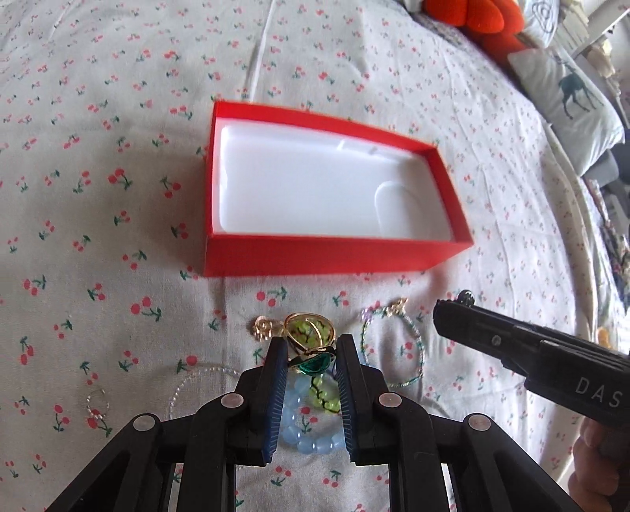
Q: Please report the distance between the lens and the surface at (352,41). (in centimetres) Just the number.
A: 29.5
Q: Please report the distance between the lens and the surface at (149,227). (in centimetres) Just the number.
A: 15.7
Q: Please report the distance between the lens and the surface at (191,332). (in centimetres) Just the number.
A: 15.1
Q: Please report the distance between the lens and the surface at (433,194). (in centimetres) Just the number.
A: 21.6
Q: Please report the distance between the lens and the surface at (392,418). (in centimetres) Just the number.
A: 7.0
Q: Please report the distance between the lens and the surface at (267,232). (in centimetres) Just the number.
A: 15.4
